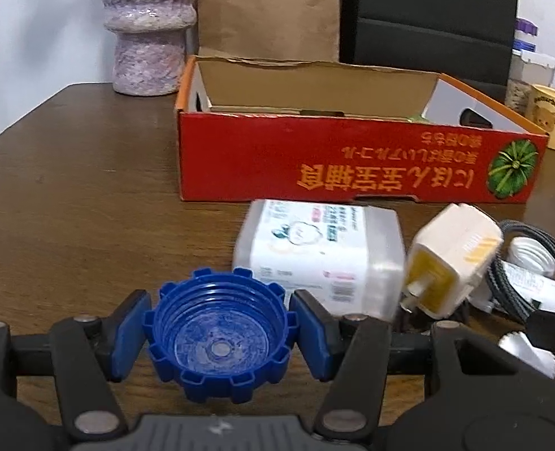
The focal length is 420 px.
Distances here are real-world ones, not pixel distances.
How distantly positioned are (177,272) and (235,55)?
16.87 inches

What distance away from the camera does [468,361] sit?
91mm

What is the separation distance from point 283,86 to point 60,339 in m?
0.46

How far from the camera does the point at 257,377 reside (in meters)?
0.12

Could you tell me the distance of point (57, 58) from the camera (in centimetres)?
61.0

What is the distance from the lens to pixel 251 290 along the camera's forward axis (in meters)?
0.15

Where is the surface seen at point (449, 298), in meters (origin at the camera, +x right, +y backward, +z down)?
(0.082, -0.187, 0.035)

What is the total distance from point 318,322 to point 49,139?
0.40m

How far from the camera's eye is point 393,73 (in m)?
0.51

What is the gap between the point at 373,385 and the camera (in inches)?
3.00

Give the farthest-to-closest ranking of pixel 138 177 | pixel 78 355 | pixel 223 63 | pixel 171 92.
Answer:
1. pixel 171 92
2. pixel 223 63
3. pixel 138 177
4. pixel 78 355

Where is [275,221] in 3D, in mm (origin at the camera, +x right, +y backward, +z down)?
(-1, -221, -2)

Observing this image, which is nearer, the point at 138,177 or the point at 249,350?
the point at 249,350

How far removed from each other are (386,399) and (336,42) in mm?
515

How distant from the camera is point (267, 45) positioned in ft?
1.83

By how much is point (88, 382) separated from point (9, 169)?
0.35 m

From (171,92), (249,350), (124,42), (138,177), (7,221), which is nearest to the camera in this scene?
(249,350)

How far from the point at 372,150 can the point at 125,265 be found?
0.630ft

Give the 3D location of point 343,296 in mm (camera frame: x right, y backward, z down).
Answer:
(32, -201, 35)

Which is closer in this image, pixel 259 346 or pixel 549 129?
pixel 259 346

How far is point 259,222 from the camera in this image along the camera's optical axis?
0.22m

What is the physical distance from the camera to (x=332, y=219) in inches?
8.87
